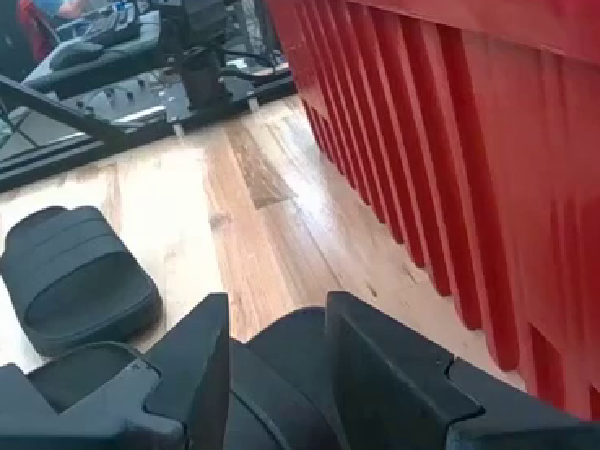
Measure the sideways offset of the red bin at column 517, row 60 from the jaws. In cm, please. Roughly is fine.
Right: 6 cm.
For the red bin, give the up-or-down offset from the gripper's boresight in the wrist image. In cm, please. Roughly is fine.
Up: 5 cm.
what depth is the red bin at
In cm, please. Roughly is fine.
14 cm.
